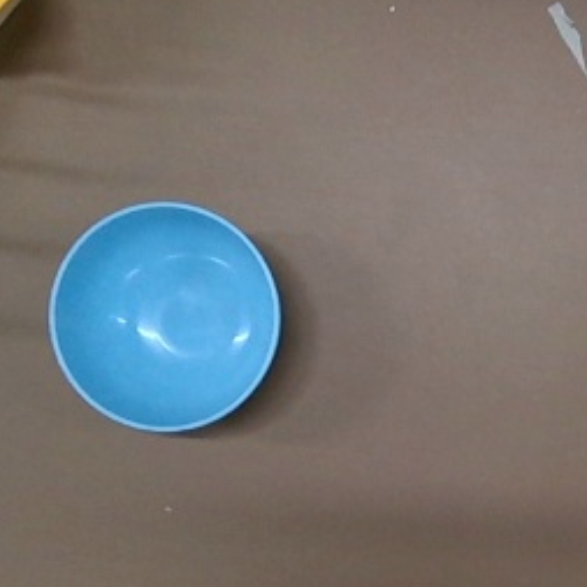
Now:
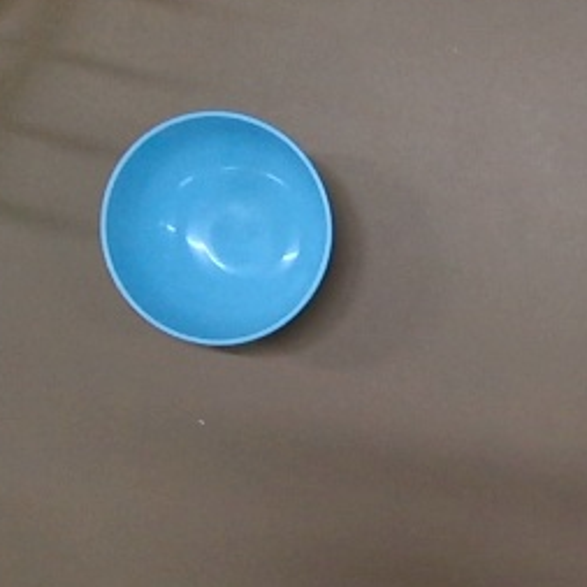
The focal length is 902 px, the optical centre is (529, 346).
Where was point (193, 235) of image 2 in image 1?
[144, 325]
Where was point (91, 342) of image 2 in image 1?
[51, 440]
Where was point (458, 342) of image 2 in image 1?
[416, 404]
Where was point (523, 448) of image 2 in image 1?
[491, 504]
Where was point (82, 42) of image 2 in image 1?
[20, 147]
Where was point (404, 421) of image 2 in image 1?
[371, 488]
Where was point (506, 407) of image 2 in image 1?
[470, 464]
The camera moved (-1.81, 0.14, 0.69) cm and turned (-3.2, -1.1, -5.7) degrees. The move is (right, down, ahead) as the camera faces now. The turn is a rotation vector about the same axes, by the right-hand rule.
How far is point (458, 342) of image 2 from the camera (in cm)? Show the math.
Match in image 1: (416, 404)
Lens distortion: small
Without the rotation = (416, 404) rotated by (3.2, 1.1, 5.7) degrees = (431, 343)
Shift in x = 431 - 458 = -27 px
Pixels from centre = 431 - 529 = -98 px
Depth = (focal length · move right - pixels from centre · move ahead) / shift = (902 · (-1.81) - (-98) · 0.69) / (-27) = (-1632.62 - (-67.62)) / (-27) = -1565 / (-27) = 58.0 cm
